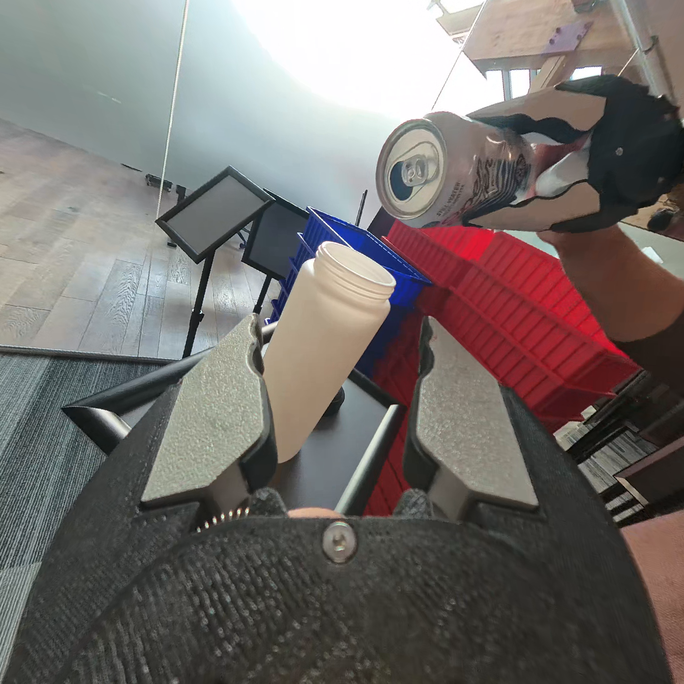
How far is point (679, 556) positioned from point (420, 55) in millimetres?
1620

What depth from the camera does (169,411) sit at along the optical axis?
0.261ft

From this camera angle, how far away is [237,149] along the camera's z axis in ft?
3.70

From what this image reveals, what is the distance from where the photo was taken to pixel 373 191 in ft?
4.65

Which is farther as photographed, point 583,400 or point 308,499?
point 583,400

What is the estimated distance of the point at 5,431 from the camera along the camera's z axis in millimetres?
1037

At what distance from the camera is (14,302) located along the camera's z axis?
1464 mm

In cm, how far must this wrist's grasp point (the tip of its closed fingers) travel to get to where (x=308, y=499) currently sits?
19.6

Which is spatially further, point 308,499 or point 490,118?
point 308,499

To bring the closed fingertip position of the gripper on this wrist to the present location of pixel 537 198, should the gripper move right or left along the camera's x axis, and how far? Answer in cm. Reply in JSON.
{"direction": "right", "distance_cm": 14.5}

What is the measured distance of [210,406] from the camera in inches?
3.21

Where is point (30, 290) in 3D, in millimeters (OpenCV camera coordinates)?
(-1701, -281, 1569)

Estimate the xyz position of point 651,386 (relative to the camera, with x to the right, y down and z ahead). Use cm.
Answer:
(139.3, 20.1, 129.3)

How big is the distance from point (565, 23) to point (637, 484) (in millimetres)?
3792

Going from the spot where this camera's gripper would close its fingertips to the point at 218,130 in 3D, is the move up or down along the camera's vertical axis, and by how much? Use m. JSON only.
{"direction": "up", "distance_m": 0.774}

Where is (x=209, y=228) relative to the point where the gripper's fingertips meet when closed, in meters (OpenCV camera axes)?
(-0.407, -0.335, 0.731)

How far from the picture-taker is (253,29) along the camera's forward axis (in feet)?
3.12

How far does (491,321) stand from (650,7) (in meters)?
1.88

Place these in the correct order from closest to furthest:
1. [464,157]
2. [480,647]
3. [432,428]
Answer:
[480,647], [432,428], [464,157]

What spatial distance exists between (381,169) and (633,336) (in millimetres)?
363

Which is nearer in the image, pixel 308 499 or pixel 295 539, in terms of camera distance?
pixel 295 539

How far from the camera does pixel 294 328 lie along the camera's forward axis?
0.673 ft

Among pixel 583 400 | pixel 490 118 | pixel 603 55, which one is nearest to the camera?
pixel 490 118

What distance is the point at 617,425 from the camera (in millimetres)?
1334

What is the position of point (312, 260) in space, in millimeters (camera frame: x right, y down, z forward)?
(-21, -59, 207)

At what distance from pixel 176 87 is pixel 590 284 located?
131.5cm

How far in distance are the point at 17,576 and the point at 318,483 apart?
1136 mm
